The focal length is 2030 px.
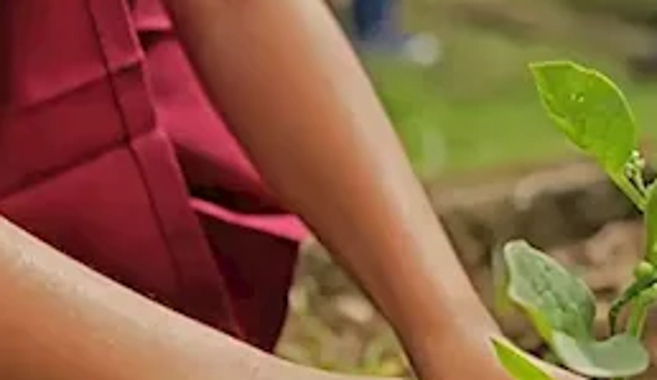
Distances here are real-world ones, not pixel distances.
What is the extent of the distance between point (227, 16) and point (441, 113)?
1.35 m

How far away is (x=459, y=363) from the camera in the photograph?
1060 millimetres

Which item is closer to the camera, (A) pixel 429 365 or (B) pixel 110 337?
(B) pixel 110 337

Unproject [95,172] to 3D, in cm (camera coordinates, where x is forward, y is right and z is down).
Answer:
(119, -14, -1)

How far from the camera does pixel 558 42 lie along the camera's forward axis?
3.23 metres

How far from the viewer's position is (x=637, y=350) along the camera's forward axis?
0.76 meters

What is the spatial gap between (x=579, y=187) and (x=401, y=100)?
2.19 ft

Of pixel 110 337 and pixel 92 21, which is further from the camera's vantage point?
pixel 92 21

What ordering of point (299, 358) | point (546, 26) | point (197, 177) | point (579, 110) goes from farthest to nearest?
point (546, 26), point (299, 358), point (197, 177), point (579, 110)

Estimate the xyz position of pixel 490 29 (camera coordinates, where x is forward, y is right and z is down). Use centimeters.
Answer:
(331, 26, -26)

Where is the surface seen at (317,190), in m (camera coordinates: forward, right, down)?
(1.17, -0.01, 0.00)

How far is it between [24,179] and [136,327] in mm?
354

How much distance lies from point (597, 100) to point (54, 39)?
44cm

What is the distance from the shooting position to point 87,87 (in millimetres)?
1170

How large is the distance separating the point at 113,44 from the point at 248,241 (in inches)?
8.0

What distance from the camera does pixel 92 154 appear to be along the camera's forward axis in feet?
3.89

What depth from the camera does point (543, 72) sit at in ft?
2.65

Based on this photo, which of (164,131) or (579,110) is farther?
(164,131)

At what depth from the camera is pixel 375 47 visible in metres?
2.94

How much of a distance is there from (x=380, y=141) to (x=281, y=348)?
466 mm

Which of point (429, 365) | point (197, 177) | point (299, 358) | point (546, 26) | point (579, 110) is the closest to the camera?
point (579, 110)

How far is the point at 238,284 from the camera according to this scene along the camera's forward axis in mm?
1325

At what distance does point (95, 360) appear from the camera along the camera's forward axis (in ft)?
2.76
